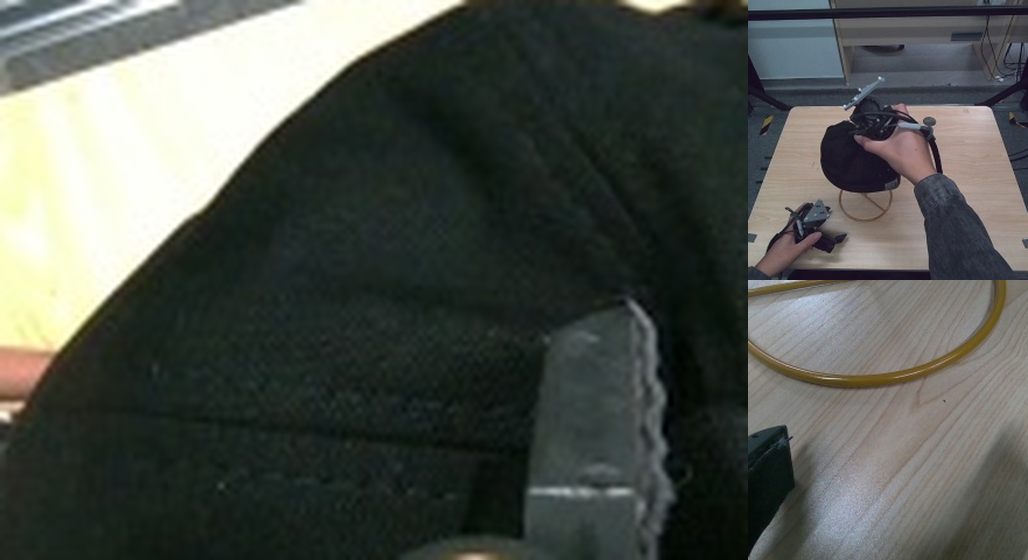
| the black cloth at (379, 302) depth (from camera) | 12.3 cm |
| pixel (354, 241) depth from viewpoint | 13.1 cm |
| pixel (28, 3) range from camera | 135.6 cm |
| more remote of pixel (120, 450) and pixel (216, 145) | pixel (216, 145) |
